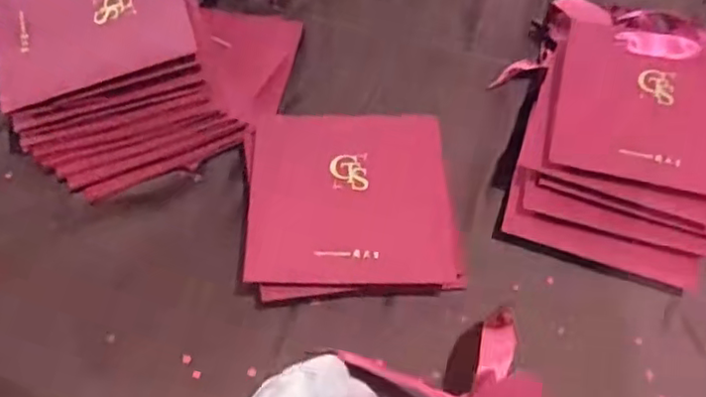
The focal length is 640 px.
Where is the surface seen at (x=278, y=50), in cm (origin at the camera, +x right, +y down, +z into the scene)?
(-6.5, -12.9, 55.5)

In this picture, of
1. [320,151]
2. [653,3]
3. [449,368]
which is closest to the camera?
[449,368]

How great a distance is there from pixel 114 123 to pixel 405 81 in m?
0.254

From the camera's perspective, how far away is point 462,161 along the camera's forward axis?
0.523m

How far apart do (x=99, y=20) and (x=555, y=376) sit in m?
0.402

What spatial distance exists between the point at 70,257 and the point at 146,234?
56 millimetres

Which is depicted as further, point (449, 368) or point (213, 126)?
point (213, 126)

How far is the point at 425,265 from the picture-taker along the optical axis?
438 millimetres

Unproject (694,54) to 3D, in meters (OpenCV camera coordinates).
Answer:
(0.265, -0.112, 0.495)

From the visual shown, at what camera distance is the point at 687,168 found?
45.2 centimetres

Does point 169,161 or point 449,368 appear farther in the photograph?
point 169,161

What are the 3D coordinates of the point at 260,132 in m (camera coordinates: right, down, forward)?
(-0.069, -0.049, 0.476)

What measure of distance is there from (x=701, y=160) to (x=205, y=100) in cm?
35.9

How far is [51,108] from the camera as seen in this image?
0.437m

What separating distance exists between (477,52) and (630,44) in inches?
5.63

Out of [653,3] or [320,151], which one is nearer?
[320,151]

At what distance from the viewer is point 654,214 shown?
0.460 meters

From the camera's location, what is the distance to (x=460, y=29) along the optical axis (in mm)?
615

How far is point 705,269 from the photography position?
474 millimetres

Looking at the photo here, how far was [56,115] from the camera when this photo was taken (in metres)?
0.442

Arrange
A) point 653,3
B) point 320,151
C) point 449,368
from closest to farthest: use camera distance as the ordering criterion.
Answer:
point 449,368
point 320,151
point 653,3

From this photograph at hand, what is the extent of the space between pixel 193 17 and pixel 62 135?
15.3 cm

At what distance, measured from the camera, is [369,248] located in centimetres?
43.5
